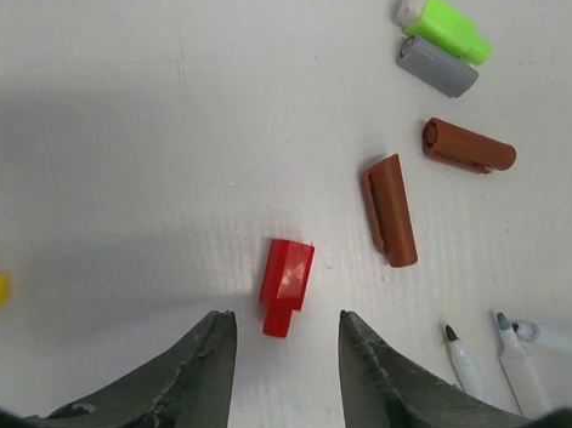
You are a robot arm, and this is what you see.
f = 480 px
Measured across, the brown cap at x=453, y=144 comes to 0.6 in.
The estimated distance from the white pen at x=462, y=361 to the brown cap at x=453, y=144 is 3.4 in.
